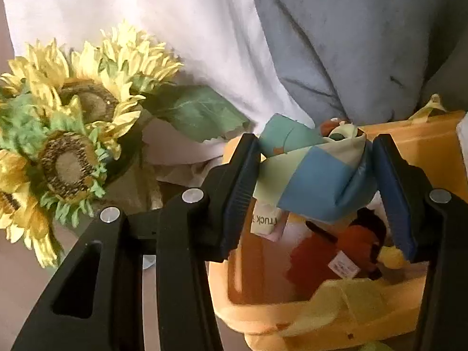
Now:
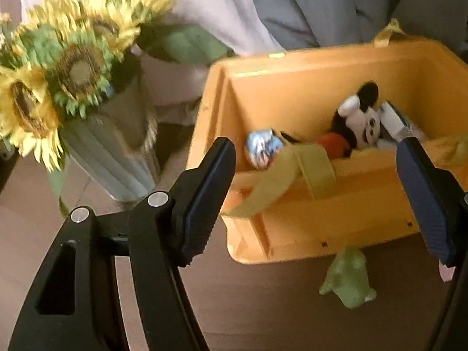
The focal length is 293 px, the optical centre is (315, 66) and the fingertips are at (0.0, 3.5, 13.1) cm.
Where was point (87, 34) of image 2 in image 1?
[74, 118]
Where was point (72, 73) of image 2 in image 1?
[59, 167]
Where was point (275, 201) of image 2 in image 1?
[314, 328]
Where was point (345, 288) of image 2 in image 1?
out of view
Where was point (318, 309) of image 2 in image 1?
out of view
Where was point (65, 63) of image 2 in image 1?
[49, 154]
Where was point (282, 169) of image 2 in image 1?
[325, 300]
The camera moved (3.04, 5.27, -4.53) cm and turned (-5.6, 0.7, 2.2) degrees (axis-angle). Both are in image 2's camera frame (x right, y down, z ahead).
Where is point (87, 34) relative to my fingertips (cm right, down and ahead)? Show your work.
Match in image 1: (74, 118)
Lens distortion: too large to triangulate
Depth by eye ≈ 18.7 cm
Right of the camera ≈ -18.9 cm
Down from the camera ≈ -2.7 cm
From the fingertips = (right, down, depth) - fingertips = (-18.9, -2.7, 18.7) - (0.0, 3.5, 13.1) = (-18.9, -6.2, 5.6) cm
Would the fingertips close on that exact spot? no
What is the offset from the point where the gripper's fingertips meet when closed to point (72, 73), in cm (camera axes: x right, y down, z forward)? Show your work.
Match in image 1: (59, 167)
Lens distortion: too large to triangulate
Depth by eye ≈ 17.3 cm
Right of the camera ≈ -19.3 cm
Down from the camera ≈ 0.6 cm
From the fingertips = (right, down, depth) - fingertips = (-19.3, 0.6, 17.3) - (0.0, 3.5, 13.1) = (-19.3, -2.9, 4.2) cm
Would the fingertips close on that exact spot? no
